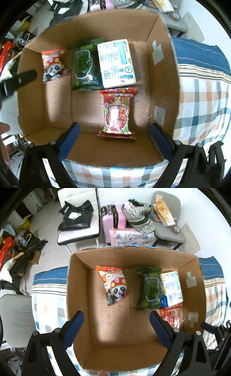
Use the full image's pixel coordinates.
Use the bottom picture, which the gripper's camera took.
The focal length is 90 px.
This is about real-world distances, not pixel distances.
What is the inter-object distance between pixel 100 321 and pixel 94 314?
0.094 ft

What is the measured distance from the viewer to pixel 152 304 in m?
0.215

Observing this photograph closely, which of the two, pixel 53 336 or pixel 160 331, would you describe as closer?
pixel 53 336

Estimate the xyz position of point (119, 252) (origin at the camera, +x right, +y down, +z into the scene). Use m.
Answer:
(0.005, -0.069, 0.177)

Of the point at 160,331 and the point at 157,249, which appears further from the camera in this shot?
the point at 157,249

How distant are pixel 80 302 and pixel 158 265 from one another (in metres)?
0.242

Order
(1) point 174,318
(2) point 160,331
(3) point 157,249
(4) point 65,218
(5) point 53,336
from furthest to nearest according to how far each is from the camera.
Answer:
(4) point 65,218 > (1) point 174,318 > (3) point 157,249 > (2) point 160,331 > (5) point 53,336

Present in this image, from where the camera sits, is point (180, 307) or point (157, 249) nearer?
point (157, 249)

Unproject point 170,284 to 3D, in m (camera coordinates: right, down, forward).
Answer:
(0.144, -0.002, 0.210)

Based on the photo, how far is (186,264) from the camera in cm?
22.0

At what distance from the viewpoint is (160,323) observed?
0.256 ft

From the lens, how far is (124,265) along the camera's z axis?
0.242 metres

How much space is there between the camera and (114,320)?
24.0 cm

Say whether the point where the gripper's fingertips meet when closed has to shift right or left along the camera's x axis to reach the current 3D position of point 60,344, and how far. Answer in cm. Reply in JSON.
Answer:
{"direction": "left", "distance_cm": 4.5}

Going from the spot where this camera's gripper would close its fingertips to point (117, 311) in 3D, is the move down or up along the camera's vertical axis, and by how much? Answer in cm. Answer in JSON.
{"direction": "down", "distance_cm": 3.7}

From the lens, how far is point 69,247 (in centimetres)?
103.4

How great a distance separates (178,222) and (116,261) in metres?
1.146

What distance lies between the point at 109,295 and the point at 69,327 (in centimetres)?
14.0

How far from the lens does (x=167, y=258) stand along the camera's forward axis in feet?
0.661

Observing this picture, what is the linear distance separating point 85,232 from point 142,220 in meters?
0.508

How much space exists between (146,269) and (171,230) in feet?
2.787

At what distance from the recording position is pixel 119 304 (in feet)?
0.812

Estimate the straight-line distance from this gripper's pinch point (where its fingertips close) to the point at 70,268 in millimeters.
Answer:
114

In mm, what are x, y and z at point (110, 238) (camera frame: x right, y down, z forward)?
(-59, -454, 771)

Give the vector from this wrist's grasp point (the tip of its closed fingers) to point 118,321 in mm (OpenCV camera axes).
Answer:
(7, 66, 110)

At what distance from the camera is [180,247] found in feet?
2.634

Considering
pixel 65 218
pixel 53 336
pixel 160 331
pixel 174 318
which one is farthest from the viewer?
pixel 65 218
